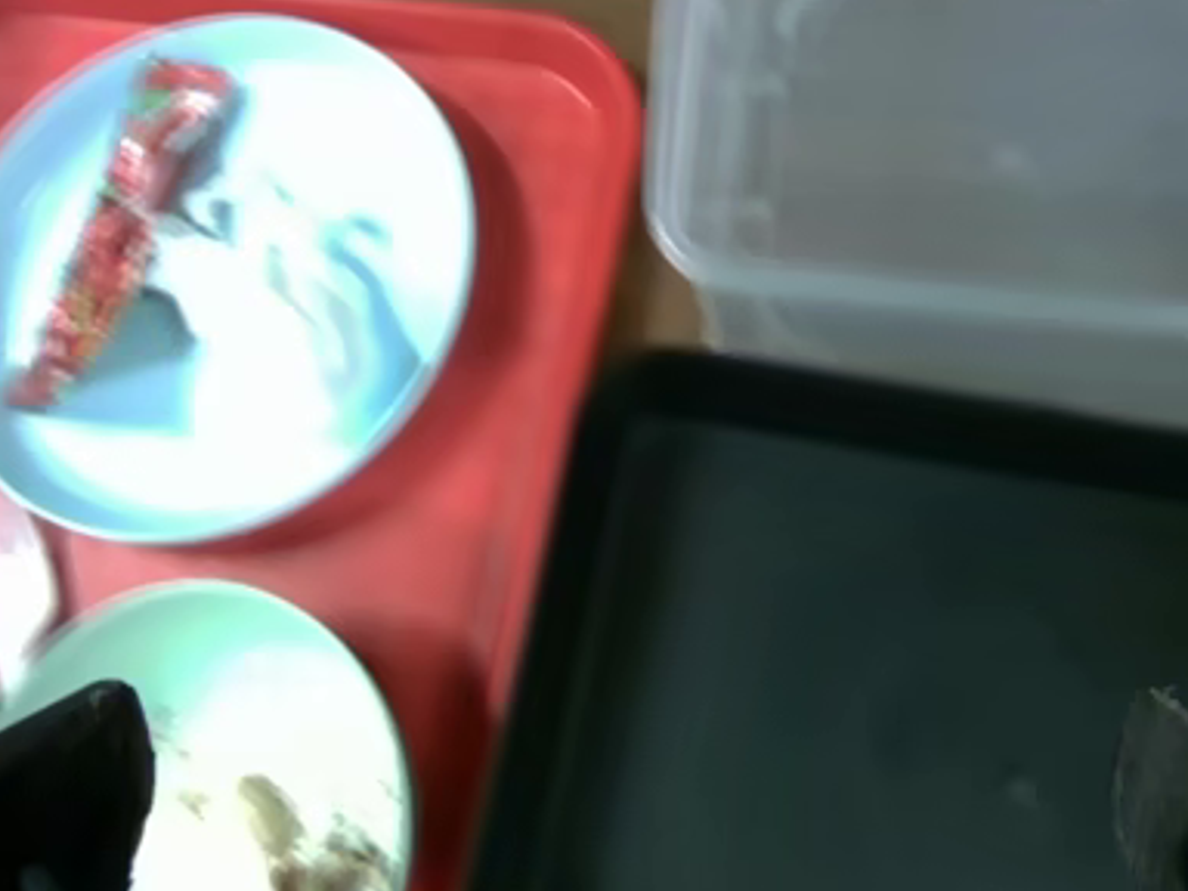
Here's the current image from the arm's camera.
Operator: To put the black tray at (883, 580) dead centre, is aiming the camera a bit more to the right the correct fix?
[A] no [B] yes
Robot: [B] yes
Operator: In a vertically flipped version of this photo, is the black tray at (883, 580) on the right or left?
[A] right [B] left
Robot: [A] right
